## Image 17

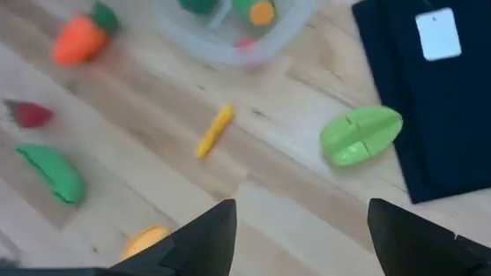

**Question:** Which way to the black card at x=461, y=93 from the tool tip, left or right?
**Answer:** Right

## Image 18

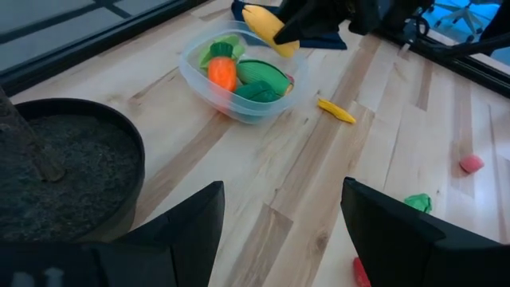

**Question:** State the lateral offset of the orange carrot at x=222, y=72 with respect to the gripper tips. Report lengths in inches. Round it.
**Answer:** Left by 2in

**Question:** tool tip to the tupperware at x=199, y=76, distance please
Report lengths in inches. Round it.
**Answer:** 10in

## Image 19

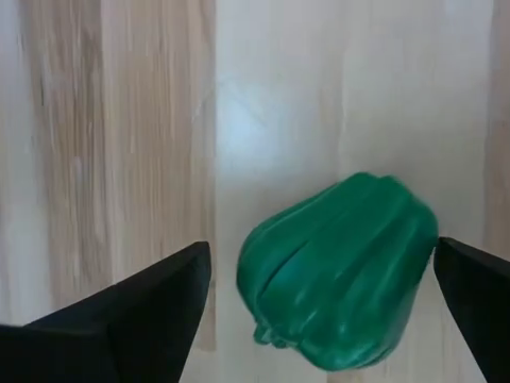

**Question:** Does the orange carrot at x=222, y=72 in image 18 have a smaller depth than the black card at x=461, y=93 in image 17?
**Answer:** No

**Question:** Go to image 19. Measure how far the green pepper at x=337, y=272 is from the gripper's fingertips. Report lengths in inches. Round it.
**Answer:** 1in

